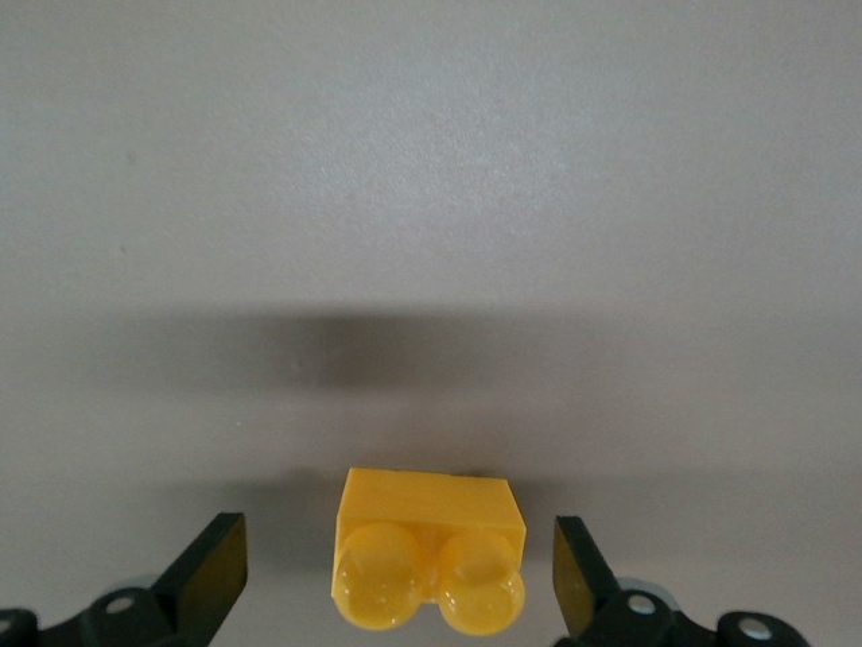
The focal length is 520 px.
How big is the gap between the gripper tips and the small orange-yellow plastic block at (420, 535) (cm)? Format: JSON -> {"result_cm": 0.8}
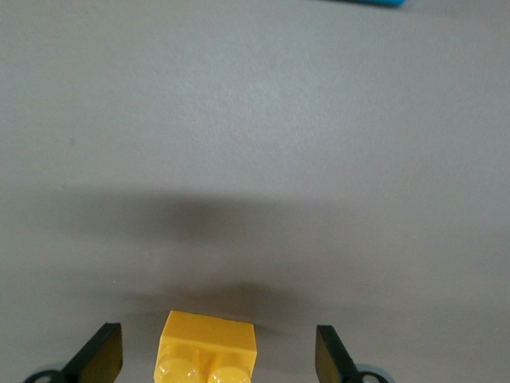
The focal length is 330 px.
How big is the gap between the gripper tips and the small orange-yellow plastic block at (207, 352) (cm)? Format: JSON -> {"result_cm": 5.2}
